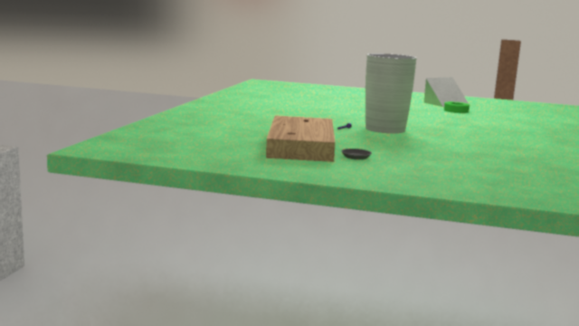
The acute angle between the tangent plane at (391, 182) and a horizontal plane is 0°.
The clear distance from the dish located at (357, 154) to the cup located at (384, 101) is 20 cm.
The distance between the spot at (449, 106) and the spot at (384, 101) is 37 cm.
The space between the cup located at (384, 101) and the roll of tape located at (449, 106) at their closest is 28 cm.
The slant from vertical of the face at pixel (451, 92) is 47°.
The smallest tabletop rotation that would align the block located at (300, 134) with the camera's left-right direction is 88°.
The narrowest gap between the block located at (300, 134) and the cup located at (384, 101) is 10 cm.
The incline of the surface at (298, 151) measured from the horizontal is 90°.
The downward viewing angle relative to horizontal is 14°.
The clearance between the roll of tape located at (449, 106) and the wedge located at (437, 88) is 3 cm.
